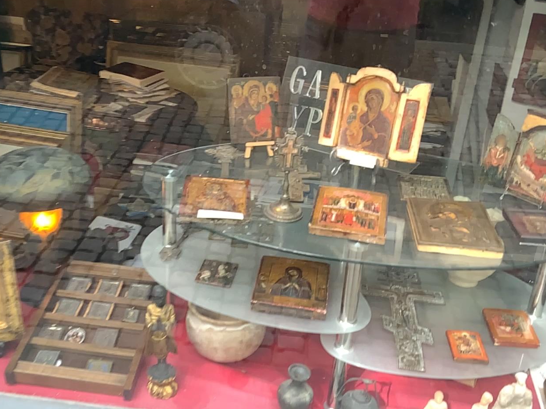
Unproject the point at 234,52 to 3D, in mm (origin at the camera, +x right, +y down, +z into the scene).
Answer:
(-57, -226, 1038)

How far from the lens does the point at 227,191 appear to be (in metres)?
1.39

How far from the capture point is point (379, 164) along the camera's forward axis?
3.80ft

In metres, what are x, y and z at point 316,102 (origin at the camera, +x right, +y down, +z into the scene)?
(0.07, -0.16, 1.08)

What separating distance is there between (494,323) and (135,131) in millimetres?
825

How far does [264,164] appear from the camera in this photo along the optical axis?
1392 millimetres

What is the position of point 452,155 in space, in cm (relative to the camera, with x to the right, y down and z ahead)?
(28, -8, 111)

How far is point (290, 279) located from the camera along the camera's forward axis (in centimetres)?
144

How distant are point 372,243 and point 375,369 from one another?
33cm

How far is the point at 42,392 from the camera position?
139 centimetres

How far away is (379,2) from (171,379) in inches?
33.8

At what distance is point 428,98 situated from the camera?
42.4 inches

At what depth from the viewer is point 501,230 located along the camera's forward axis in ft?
4.26

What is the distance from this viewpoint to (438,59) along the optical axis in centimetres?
104

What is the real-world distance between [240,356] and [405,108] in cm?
70

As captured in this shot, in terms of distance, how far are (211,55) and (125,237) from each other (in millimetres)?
1024

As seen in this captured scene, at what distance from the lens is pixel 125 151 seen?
3.71ft
